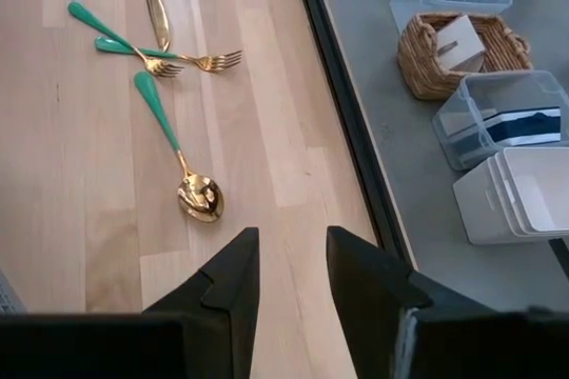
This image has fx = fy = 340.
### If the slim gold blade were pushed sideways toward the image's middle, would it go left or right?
right

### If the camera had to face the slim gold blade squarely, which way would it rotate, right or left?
left

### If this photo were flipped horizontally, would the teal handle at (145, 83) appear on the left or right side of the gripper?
right

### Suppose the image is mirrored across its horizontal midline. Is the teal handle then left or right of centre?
left

